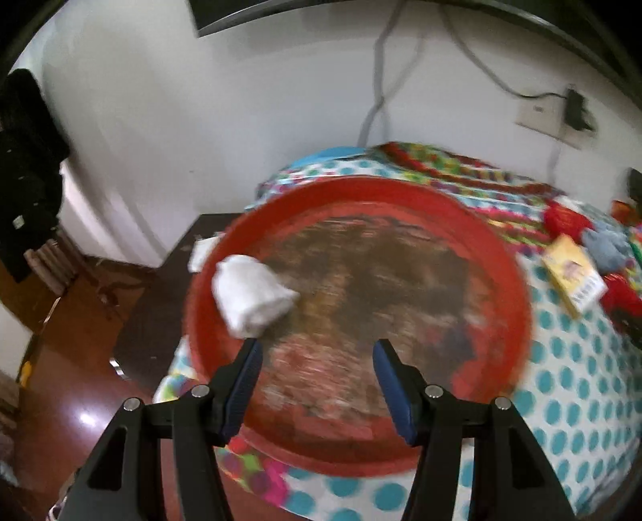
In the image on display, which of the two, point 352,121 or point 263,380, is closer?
point 263,380

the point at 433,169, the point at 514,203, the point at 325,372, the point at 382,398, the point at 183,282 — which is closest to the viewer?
the point at 382,398

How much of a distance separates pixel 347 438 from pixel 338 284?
0.146m

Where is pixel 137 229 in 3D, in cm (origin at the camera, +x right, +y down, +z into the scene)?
(-80.8, -21.3, 88.3)

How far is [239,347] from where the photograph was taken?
0.705 ft

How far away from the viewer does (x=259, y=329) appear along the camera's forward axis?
21.4 cm

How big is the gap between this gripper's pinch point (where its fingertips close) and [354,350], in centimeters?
8.1

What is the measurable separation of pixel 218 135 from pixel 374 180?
1.281ft

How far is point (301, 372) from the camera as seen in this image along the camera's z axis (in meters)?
0.193

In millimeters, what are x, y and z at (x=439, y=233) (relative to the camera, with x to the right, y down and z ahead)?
(150, -53, 272)

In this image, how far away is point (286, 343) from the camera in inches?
8.38

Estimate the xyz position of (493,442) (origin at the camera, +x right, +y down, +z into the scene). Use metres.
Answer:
(0.052, 0.049, 0.045)

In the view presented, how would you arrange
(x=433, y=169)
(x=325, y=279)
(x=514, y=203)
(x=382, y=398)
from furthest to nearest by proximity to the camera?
(x=433, y=169)
(x=514, y=203)
(x=325, y=279)
(x=382, y=398)

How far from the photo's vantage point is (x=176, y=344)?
398 mm

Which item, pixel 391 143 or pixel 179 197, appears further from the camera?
pixel 179 197

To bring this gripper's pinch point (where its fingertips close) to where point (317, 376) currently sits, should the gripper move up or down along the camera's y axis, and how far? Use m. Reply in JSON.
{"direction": "down", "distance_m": 0.047}

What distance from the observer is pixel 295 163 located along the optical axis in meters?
0.410

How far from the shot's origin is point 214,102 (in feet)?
1.293

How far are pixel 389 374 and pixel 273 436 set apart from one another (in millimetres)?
123

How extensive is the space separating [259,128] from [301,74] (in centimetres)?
15.2

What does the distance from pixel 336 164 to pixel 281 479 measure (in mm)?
404

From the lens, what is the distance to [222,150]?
1.613 feet

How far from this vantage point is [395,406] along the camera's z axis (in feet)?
0.254

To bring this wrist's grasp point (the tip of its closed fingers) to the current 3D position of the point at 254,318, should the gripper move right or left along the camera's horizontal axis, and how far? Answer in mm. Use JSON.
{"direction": "left", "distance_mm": 52}

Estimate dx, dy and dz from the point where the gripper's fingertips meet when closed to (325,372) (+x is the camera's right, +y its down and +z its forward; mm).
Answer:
(7, 44, 60)

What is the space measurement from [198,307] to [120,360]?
391mm
